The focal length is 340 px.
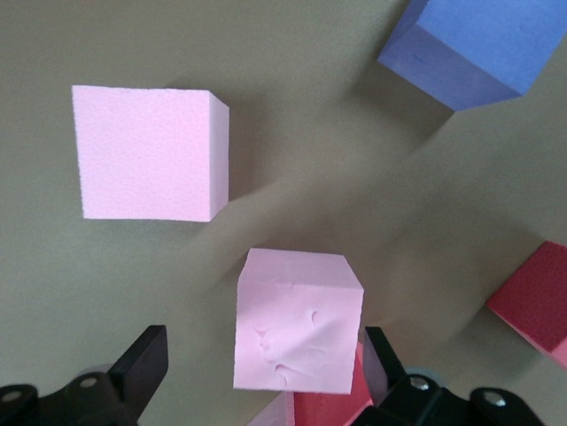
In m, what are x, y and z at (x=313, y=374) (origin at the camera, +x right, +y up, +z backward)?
(0.014, -0.080, -0.173)

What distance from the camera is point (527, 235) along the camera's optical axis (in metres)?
0.228

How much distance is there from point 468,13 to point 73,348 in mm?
307

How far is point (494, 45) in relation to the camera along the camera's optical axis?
0.148 metres

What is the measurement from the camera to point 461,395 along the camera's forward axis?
250 mm

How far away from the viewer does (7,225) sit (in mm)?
225

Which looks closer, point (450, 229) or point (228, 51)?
point (228, 51)

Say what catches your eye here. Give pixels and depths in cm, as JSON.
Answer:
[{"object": "pink cube", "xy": [297, 325], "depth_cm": 16.8}]

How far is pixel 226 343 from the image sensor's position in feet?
0.791

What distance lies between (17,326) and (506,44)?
335 millimetres

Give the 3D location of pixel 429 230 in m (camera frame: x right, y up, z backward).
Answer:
(0.095, -0.009, -0.227)

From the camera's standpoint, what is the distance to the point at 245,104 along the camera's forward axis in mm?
211

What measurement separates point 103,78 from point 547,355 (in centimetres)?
30.4

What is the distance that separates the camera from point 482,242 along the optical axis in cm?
22.9

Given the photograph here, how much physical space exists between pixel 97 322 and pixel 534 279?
294 millimetres

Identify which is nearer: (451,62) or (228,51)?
(451,62)

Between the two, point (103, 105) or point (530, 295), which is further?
point (530, 295)

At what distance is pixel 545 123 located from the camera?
0.704 ft
